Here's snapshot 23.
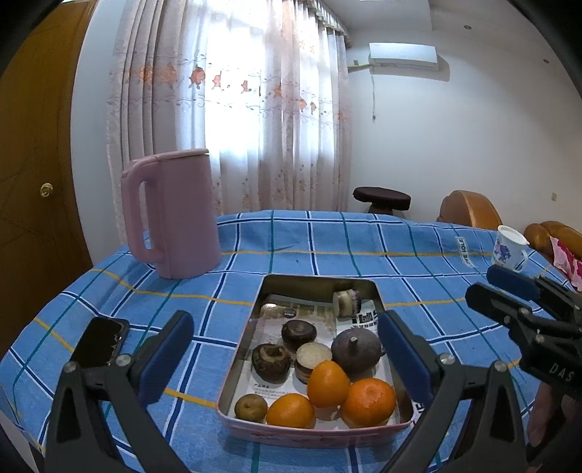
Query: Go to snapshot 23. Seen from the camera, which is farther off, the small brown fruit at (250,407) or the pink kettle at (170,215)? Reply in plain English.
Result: The more distant is the pink kettle.
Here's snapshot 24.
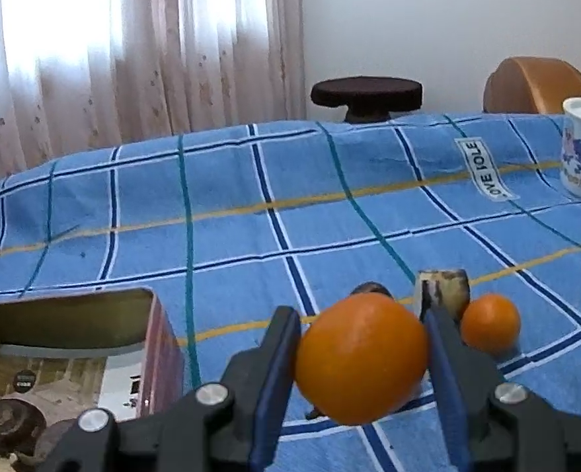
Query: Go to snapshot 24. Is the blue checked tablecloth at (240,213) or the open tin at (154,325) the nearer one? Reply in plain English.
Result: Closer: the open tin
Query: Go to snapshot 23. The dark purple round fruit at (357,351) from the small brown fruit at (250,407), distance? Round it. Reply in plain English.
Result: Roughly 10 centimeters in a straight line.
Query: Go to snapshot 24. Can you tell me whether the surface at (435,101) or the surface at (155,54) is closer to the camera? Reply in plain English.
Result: The surface at (155,54) is closest.
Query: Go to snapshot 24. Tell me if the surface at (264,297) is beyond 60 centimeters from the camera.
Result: no
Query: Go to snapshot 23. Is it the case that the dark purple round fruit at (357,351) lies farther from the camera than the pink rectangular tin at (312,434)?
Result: yes
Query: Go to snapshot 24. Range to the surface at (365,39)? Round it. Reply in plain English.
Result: About 228 centimeters from the camera.
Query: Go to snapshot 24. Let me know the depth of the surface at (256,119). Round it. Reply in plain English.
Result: 208 centimeters from the camera.
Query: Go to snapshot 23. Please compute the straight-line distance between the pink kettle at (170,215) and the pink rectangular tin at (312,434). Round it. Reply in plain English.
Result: approx 34 centimeters
